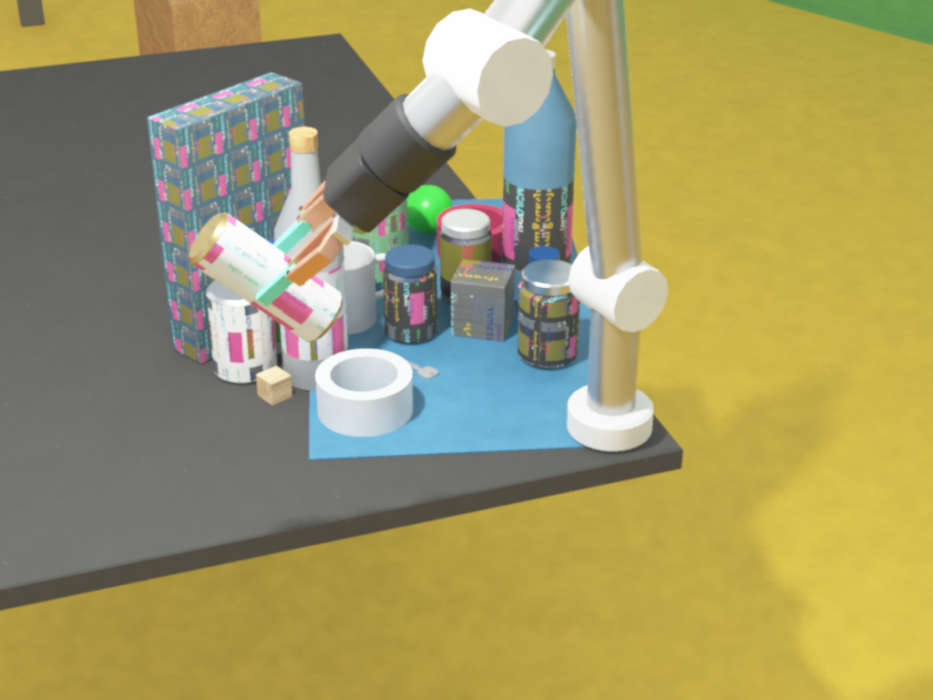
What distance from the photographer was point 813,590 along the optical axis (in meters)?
2.549

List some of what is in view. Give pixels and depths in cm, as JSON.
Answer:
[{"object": "bottle", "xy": [539, 180], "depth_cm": 183.8}, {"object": "ball", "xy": [426, 208], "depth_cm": 204.2}]

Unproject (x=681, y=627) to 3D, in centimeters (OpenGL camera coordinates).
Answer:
(35.0, -45.0, -246.8)

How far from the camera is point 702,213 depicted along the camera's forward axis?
12.425 ft

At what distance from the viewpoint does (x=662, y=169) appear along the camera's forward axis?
401.8cm

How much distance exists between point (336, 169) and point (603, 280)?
39.1 centimetres

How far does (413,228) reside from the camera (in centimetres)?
207.2

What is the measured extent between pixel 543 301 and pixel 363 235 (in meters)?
0.300

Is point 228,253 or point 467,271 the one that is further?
point 467,271

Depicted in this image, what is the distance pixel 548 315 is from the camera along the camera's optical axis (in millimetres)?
1740

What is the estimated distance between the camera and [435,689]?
92.28 inches

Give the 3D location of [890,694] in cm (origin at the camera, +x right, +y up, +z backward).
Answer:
(65.2, -53.0, -233.7)

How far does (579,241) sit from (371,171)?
2.457 meters

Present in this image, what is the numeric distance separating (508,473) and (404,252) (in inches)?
13.35

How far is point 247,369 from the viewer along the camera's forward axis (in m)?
1.743

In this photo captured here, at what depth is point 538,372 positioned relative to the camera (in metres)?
1.778

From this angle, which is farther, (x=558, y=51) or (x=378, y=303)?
(x=558, y=51)

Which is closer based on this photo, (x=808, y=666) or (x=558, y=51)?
(x=808, y=666)
